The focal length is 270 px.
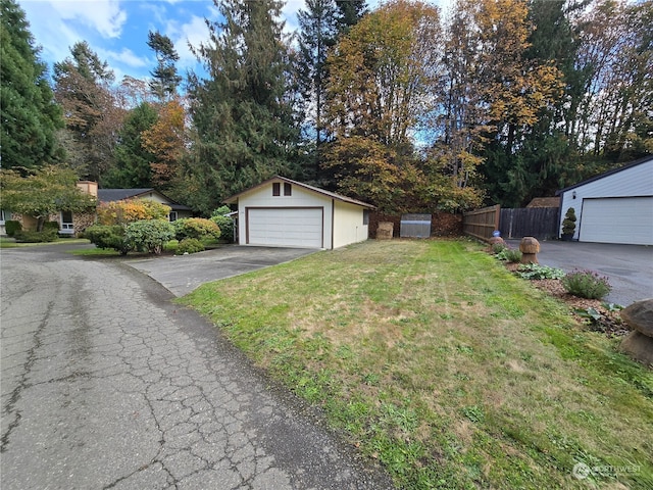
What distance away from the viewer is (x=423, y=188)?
17.4 metres

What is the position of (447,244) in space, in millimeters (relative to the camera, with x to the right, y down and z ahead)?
(5914, -25, 13375)

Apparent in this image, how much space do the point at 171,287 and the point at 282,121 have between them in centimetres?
1610

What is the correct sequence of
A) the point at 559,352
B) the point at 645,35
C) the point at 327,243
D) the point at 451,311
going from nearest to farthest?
the point at 559,352 → the point at 451,311 → the point at 327,243 → the point at 645,35

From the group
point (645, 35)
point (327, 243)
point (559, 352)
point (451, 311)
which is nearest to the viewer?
point (559, 352)

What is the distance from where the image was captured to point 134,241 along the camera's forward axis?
9406mm

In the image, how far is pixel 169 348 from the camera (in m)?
3.03

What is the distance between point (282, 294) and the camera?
4871 millimetres

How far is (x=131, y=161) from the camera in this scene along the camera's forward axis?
24.8m

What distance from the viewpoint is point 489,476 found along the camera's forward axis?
1.48 metres

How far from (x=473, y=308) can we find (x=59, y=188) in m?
20.3

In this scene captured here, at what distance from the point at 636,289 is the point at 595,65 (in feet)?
68.6

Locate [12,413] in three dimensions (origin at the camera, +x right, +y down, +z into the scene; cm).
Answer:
(-228, 123, 199)

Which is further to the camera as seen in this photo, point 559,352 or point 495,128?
point 495,128

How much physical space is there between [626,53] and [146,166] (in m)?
35.8

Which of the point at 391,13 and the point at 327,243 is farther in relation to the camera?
the point at 391,13

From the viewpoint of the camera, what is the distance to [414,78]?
1680cm

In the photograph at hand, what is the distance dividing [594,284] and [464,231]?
1419 cm

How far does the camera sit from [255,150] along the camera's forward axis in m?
17.5

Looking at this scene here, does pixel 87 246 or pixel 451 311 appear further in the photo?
pixel 87 246

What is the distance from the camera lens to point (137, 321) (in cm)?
381

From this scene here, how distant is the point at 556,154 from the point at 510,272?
15775 mm

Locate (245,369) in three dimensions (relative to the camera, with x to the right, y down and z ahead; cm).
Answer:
(-78, 119, 262)
